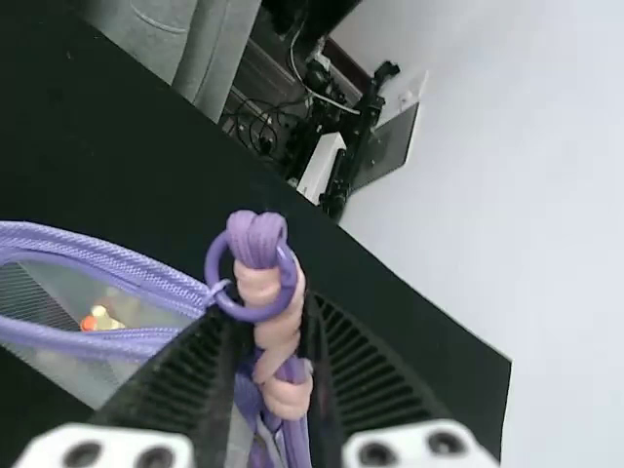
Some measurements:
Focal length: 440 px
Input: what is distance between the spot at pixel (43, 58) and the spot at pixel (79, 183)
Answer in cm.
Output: Around 10.8 centimetres.
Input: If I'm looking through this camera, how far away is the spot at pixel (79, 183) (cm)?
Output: Around 33.5 centimetres.
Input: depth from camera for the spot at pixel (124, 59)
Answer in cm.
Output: Around 39.2 centimetres.
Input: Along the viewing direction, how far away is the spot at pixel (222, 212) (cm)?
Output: Around 39.8 centimetres.
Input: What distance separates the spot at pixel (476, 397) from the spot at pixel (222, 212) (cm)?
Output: Around 36.0 centimetres.
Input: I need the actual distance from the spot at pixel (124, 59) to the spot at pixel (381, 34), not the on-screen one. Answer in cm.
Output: Around 143.9 centimetres.
